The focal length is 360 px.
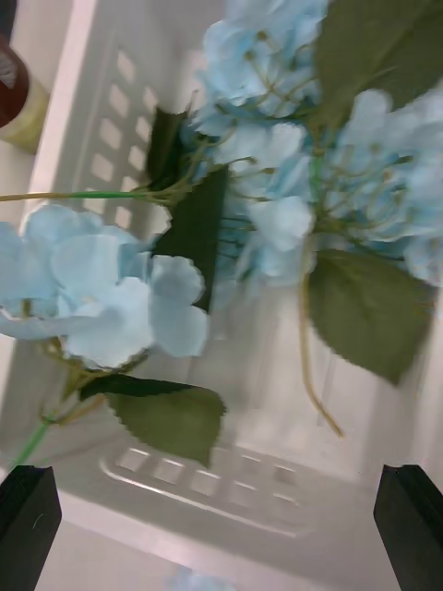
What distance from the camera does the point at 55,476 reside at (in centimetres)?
21.3

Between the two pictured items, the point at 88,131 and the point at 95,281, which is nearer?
the point at 95,281

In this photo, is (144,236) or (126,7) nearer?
(126,7)

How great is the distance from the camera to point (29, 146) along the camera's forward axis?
32.9 cm

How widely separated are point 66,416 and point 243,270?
165 millimetres

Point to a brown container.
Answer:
[13,92]

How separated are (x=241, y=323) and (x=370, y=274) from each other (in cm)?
10.5

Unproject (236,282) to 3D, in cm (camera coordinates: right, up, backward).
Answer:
(1.2, 1.0, -25.5)

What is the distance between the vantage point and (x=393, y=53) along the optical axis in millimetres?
210

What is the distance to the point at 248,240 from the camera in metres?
0.24

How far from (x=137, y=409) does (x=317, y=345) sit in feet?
0.48

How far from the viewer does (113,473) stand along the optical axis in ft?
0.74

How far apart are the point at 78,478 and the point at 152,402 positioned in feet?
0.22

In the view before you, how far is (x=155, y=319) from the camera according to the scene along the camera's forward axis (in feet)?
0.58

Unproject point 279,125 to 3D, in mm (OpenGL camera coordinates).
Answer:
(38, 110, -231)

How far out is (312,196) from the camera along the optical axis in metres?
0.23

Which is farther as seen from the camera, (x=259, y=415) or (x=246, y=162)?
(x=259, y=415)

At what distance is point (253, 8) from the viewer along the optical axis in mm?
204
